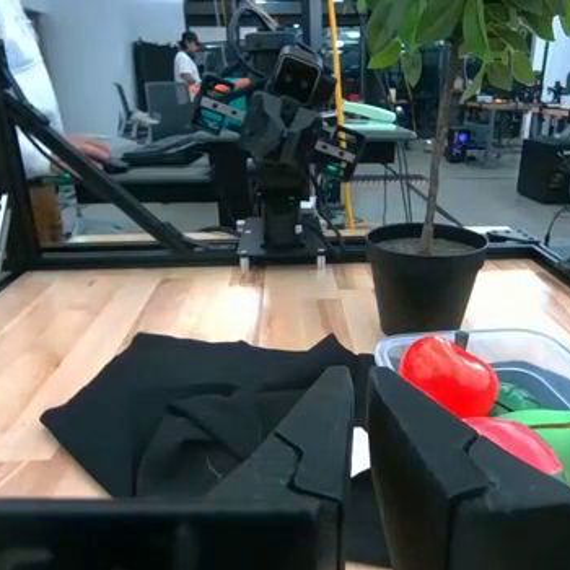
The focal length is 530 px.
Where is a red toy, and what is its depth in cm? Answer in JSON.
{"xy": [455, 377], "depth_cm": 27.6}
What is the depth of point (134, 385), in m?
0.45
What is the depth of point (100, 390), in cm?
44.1
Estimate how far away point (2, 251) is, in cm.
67.4
